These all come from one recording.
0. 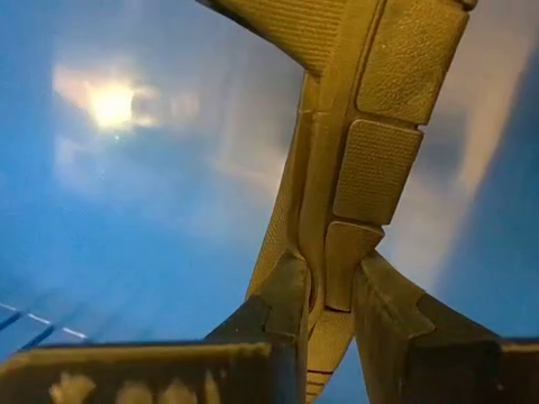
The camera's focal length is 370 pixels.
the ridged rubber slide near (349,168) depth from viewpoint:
85 mm.
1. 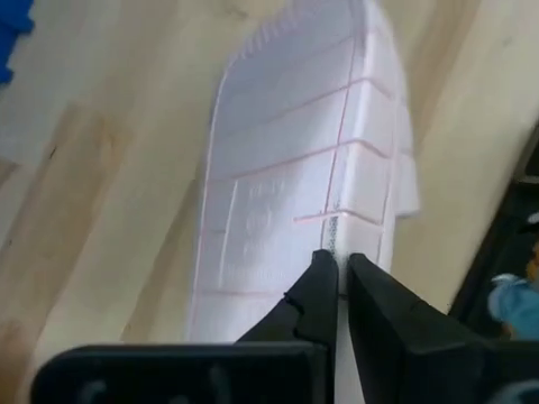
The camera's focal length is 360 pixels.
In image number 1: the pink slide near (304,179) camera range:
129 mm.
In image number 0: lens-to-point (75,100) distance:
241 mm.
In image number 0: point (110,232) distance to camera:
263 mm.
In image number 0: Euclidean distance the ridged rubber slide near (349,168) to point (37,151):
251 mm.
